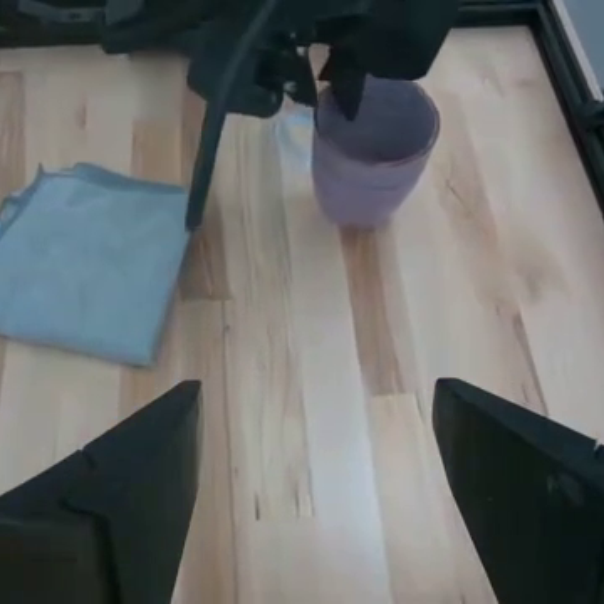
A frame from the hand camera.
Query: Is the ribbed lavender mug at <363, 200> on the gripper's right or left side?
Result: right
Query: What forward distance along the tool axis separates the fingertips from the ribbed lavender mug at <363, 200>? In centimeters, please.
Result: 29.8
